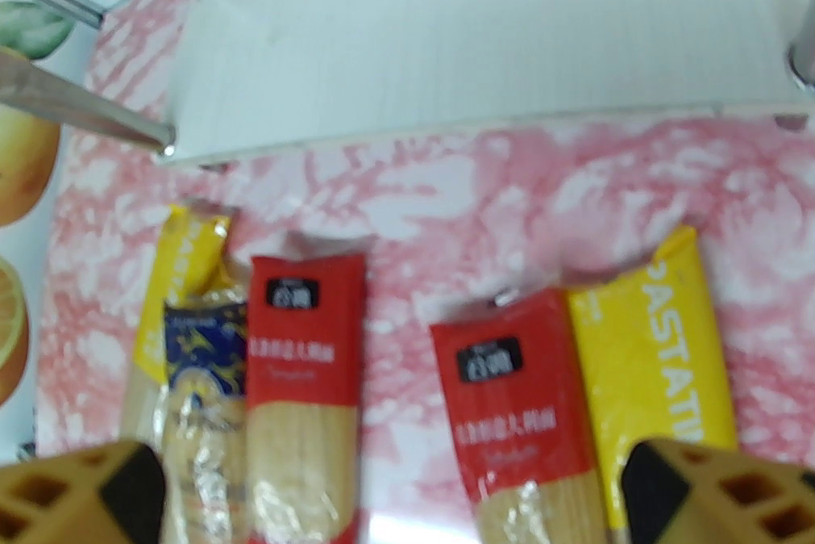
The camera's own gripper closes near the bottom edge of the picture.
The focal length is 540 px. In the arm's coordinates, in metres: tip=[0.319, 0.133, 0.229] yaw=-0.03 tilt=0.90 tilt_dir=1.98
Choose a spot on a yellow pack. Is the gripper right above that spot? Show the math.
Yellow pack: pixel (649, 349)
Going straight down, the gripper lands at: (583, 415)
Offset right in the picture ≈ 0.037 m
Offset up in the picture ≈ 0.032 m
Picture right, in the arm's axes = (cos(yaw), sin(yaw)) = (cos(-0.03), sin(-0.03)) = (1.000, -0.030)
Picture up, in the arm's axes = (-sin(yaw), cos(yaw)) = (0.030, 1.000)
Move = offset right · picture right + offset up · picture up = 0.037 · (1.000, -0.030) + 0.032 · (0.030, 1.000) = (0.038, 0.031) m
Target = tip + move = (0.319, 0.133) + (0.038, 0.031) = (0.357, 0.164) m
Distance to move = √(0.038² + 0.031²) = 0.049 m
Lined up (within 0.02 m)? 0.049 ≥ 0.02, so no
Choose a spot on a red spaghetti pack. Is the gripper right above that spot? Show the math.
Red spaghetti pack: pixel (509, 369)
Going straight down, the gripper lands at: (583, 415)
Offset right in the picture ≈ -0.038 m
Offset up in the picture ≈ 0.029 m
Picture right, in the arm's axes = (cos(yaw), sin(yaw)) = (cos(-0.03), sin(-0.03)) = (1.000, -0.030)
Picture up, in the arm's axes = (-sin(yaw), cos(yaw)) = (0.030, 1.000)
Move = offset right · picture right + offset up · picture up = -0.038 · (1.000, -0.030) + 0.029 · (0.030, 1.000) = (-0.037, 0.030) m
Target = tip + move = (0.319, 0.133) + (-0.037, 0.030) = (0.282, 0.163) m
Distance to move = √((-0.037)² + 0.030²) = 0.048 m
Lined up (within 0.02 m)? 0.048 ≥ 0.02, so no
